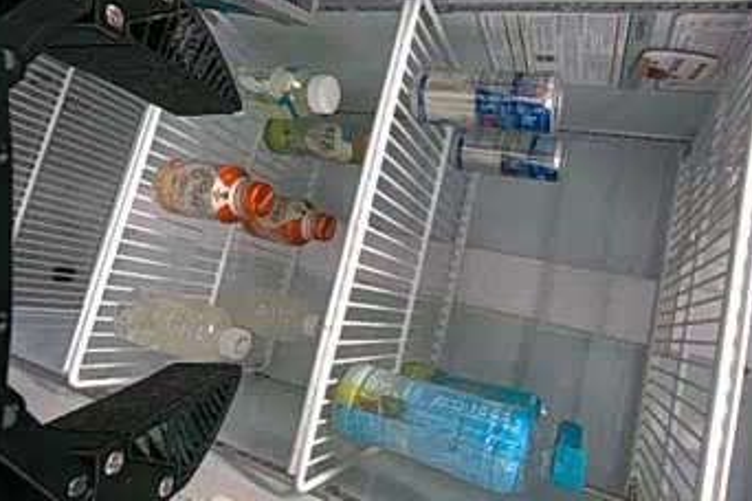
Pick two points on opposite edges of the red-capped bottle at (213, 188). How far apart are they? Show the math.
True span ≈ 5.7 cm
Opposite edges: (209, 217), (218, 165)
Apparent span = sqrt((218 - 209)^2 + (217 - 165)^2) = 53 px
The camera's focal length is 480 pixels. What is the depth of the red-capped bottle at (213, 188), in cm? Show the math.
Depth = focal length * true span / apparent span = 480 * 5.7 / 53 = 51.6 cm
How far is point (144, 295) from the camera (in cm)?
51.6
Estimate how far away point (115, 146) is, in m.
0.962
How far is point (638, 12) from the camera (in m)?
0.415
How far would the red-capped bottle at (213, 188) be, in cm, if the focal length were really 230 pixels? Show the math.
Depth = focal length * true span / apparent span = 230 * 5.7 / 53 = 24.7 cm
